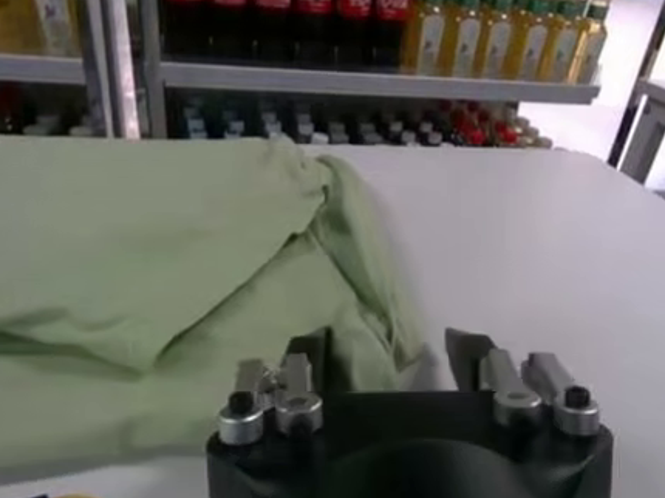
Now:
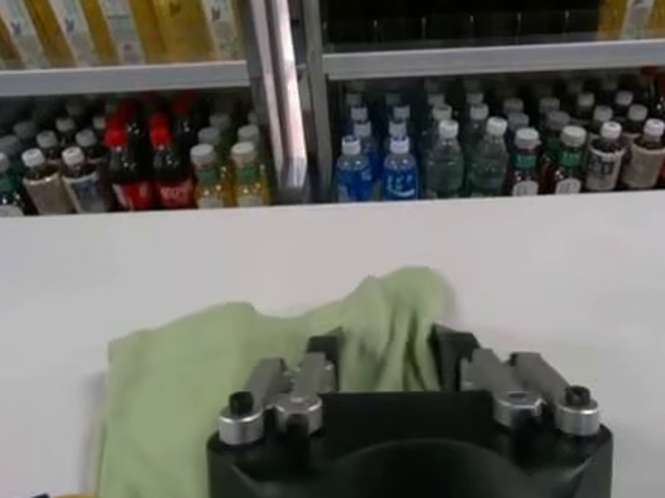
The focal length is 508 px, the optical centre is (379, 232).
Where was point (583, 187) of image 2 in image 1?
hidden
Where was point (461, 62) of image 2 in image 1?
[288, 81]
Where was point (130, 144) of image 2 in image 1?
out of view
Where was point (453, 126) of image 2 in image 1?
[283, 136]
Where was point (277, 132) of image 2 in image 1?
[112, 124]
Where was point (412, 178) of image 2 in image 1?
hidden
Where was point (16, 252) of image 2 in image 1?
out of view
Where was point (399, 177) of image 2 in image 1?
hidden
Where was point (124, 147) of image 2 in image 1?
out of view
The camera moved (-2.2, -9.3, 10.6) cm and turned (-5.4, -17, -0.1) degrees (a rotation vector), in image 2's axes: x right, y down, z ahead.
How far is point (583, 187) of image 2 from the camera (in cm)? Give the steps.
In image 1: hidden, so can't triangulate
Estimated depth ≈ 89.7 cm
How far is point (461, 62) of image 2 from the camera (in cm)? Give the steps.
In image 1: (288, 81)
Lens distortion: small
Corrected for the turn = (288, 81) rotated by (5.4, 17, 0.1) degrees = (440, 29)
Shift in y = 29 − 62 = -33 px
Pixels from centre = 29 − 232 = -203 px
Depth = (focal length × move down − pixels from centre × move ahead) / shift = (508 × (-9.3) − (-203) × 10.6) / (-33) = (-4724.4 − (-2151.8)) / (-33) = -2572.6 / (-33) = 78.0 cm
